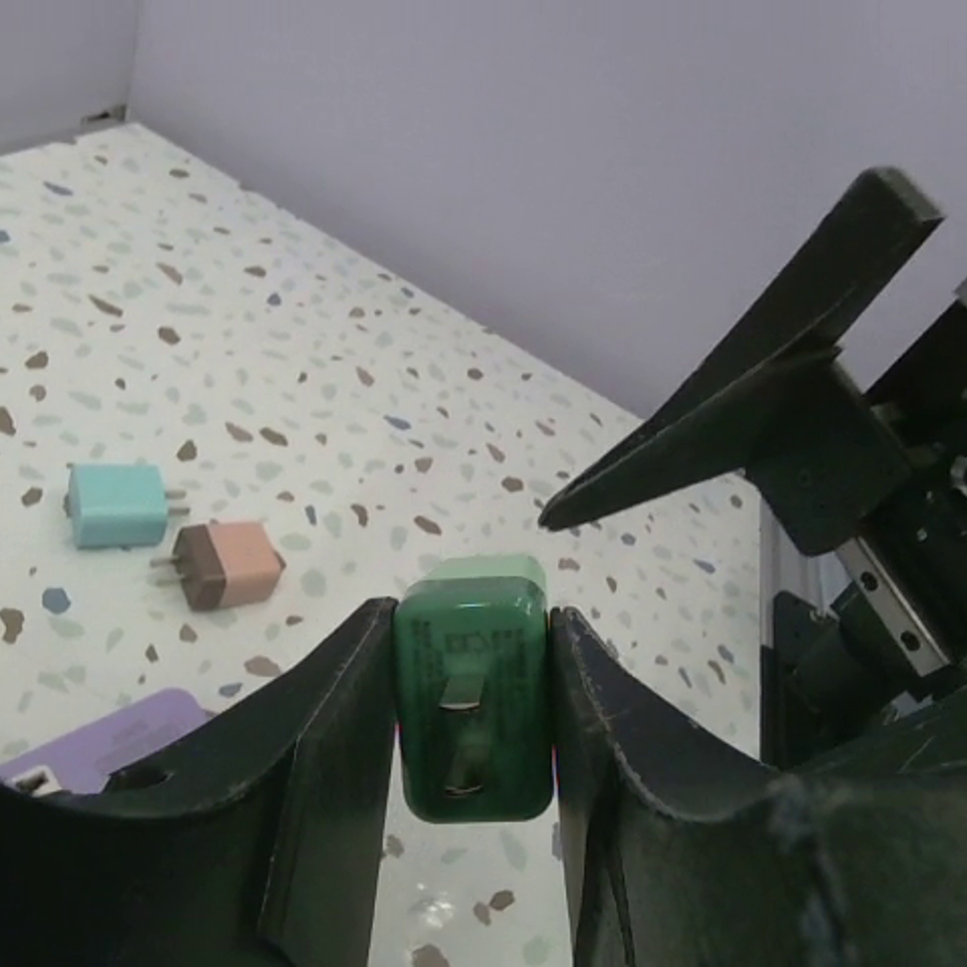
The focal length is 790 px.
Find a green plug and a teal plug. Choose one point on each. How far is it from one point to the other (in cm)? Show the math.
Green plug: pixel (470, 633), depth ≈ 13.2 cm
Teal plug: pixel (121, 508), depth ≈ 40.0 cm
Gap across the image ≈ 19.5 cm
Depth gap = 40.0 − 13.2 = 26.8 cm
Straight-line distance = √(gap across the image² + depth gap²) = √(19.5² + 26.8²) = 33.1 cm
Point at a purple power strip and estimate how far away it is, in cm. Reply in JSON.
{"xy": [137, 730], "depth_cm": 32.3}
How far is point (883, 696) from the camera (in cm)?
52.8
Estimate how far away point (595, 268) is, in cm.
74.8
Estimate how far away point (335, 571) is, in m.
0.47
